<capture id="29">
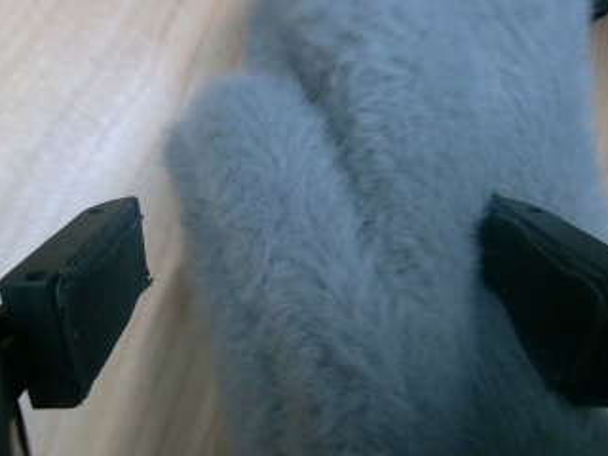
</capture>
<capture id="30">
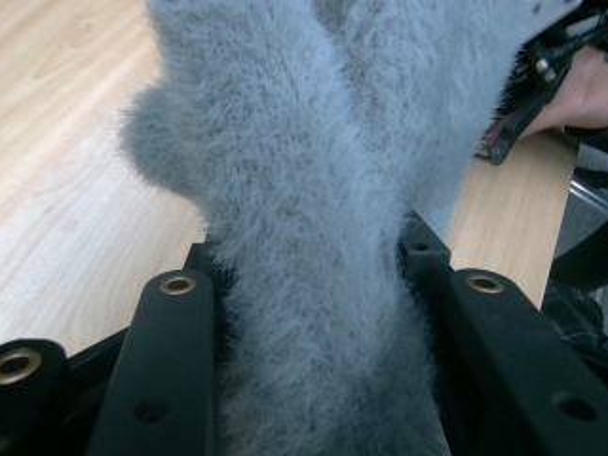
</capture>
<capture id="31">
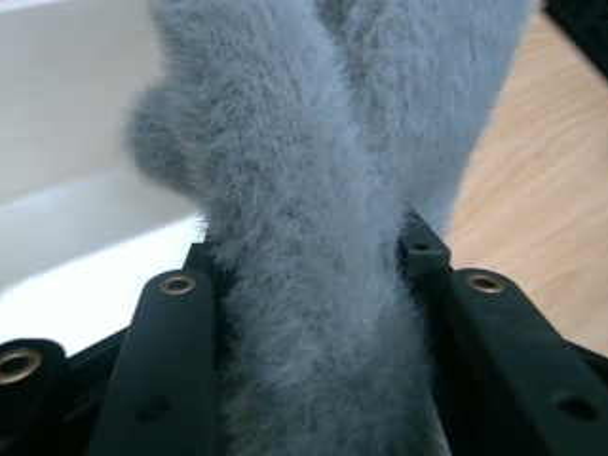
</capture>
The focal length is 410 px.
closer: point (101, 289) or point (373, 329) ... Point (373, 329).
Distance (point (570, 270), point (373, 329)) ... 383 millimeters.
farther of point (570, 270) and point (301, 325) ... Point (570, 270).
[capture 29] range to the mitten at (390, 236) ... 90 millimeters.
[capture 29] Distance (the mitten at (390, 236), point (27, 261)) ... 70 millimeters.
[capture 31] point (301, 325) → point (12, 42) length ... 181 millimeters.
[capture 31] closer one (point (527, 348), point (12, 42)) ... Point (527, 348).
